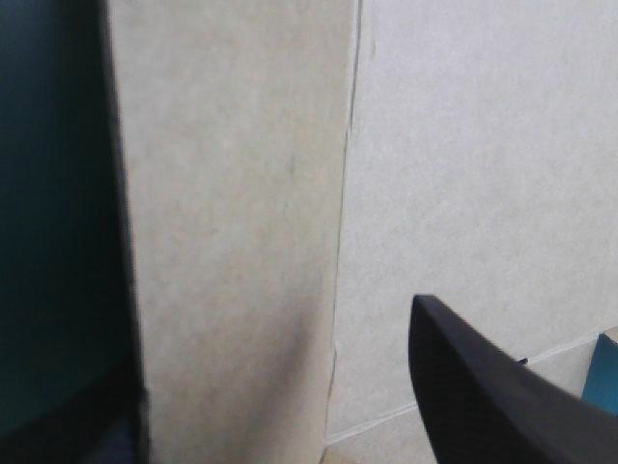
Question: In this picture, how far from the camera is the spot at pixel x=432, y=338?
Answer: around 10.0 cm

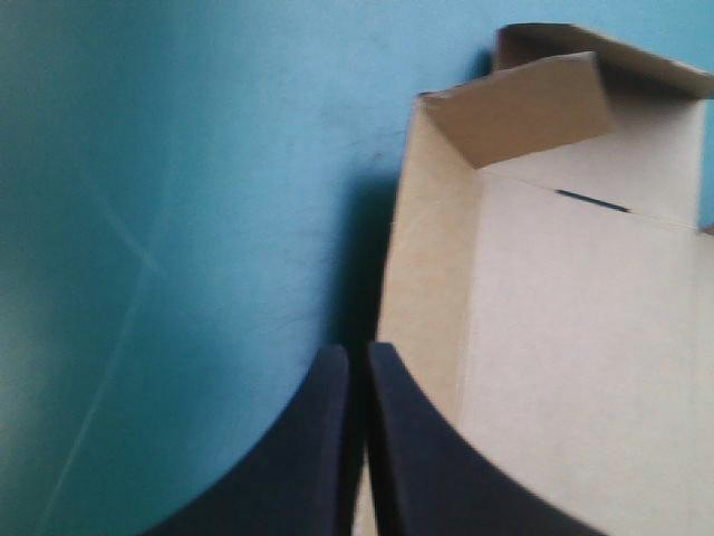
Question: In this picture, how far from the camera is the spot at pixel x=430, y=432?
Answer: around 8.2 cm

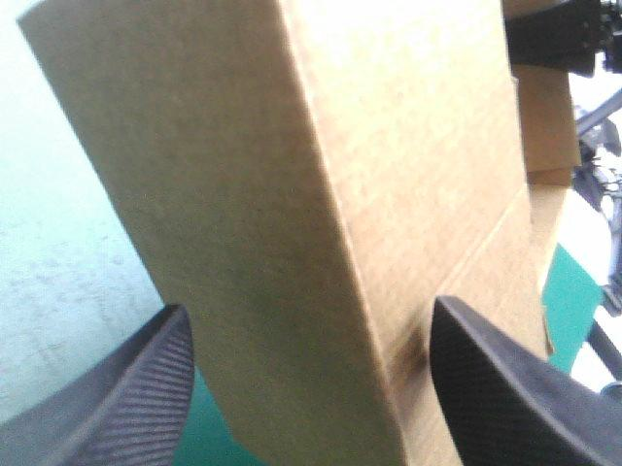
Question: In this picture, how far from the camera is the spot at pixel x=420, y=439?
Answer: around 13.2 cm

